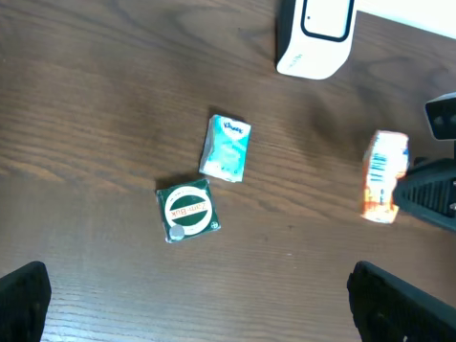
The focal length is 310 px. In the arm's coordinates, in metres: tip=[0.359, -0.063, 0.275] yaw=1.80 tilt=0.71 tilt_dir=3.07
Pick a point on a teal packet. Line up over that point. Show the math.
Teal packet: pixel (227, 141)
Spot straight below the gripper: (135, 249)
Offset right in the image: about 0.101 m
Offset up in the image: about 0.129 m
Image right, in the arm's axes = (cos(yaw), sin(yaw)) = (cos(1.80), sin(1.80)) = (-0.227, 0.974)
Image up, in the arm's axes = (-sin(yaw), cos(yaw)) = (-0.974, -0.227)
Move = offset right * image right + offset up * image up = 0.101 * (-0.227, 0.974) + 0.129 * (-0.974, -0.227) = (-0.149, 0.069) m
Goal = tip + move = (0.359, -0.063) + (-0.149, 0.069) = (0.210, 0.006) m
Length of the move = sqrt((-0.149)^2 + 0.069^2) = 0.164 m
Lined up already (within 0.02 m)? 0.164 >= 0.02, so no
